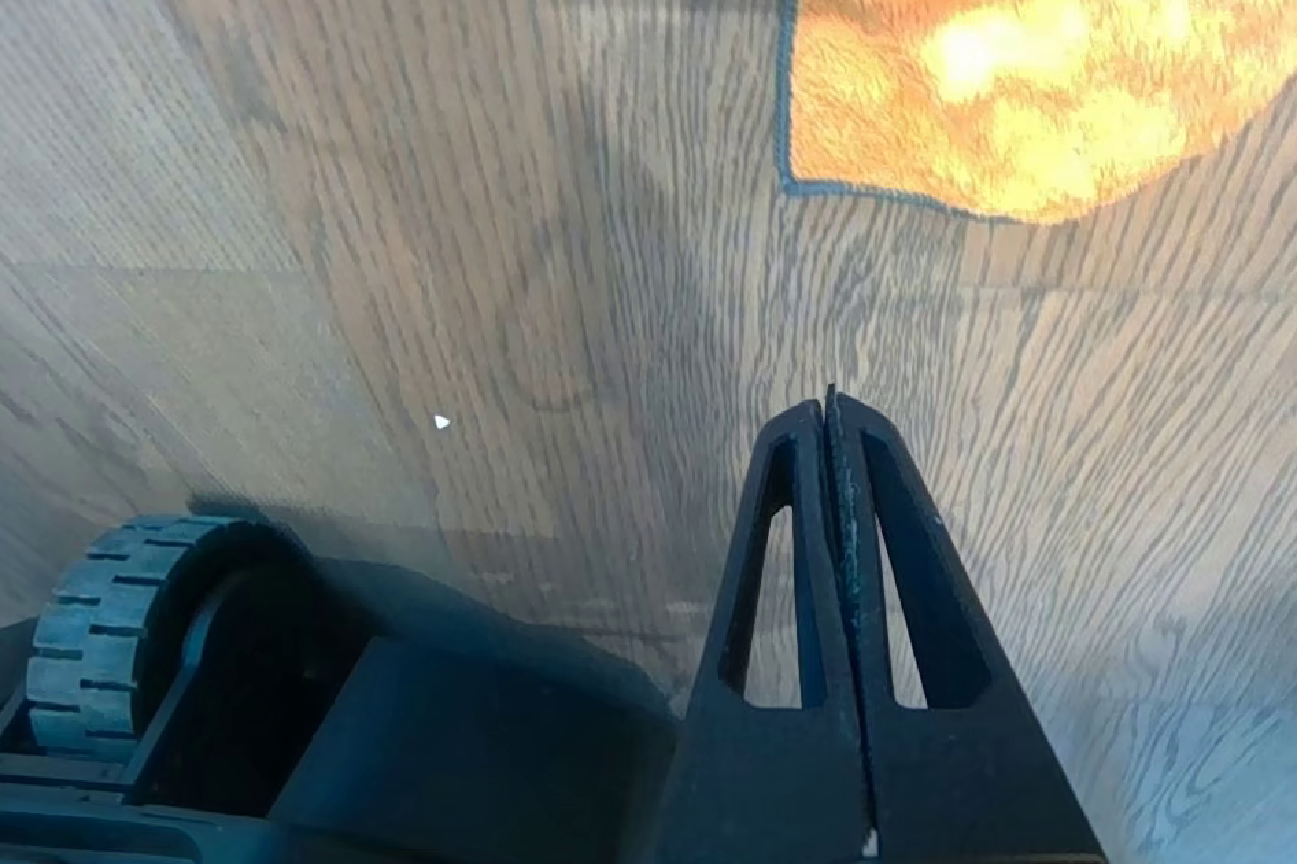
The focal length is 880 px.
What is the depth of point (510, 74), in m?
0.277
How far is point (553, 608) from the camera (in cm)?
51.9
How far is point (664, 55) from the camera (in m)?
0.269
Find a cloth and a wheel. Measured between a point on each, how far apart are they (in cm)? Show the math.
Cloth: at (1041, 91), depth ~ 25.4 cm
Wheel: at (100, 639), depth ~ 38.7 cm
Gap across the image ~ 42.0 cm
Depth gap = 38.7 - 25.4 = 13.3 cm
Distance = sqrt(gap across the image**2 + depth gap**2) = sqrt(42.0**2 + 13.3**2) = 44.1 cm
